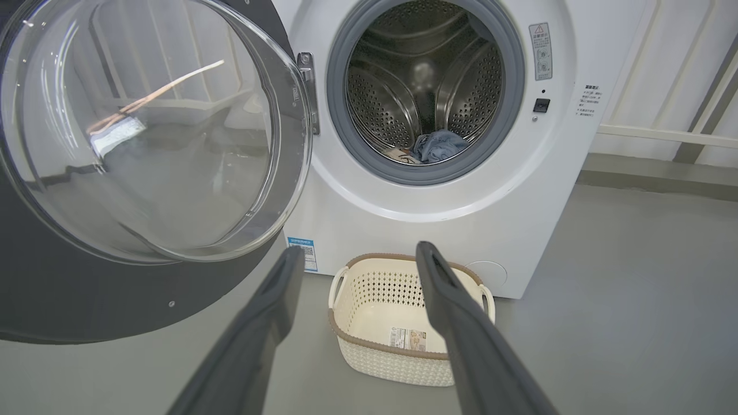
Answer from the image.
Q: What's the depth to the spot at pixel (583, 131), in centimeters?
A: 42.0 cm
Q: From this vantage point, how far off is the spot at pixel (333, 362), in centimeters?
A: 52.4 cm
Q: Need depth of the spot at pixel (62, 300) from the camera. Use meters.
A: 0.210 m
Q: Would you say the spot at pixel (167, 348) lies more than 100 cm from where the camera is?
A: No
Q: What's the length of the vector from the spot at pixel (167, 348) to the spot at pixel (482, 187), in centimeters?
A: 69.1 cm
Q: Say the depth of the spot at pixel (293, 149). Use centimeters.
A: 37.1 cm
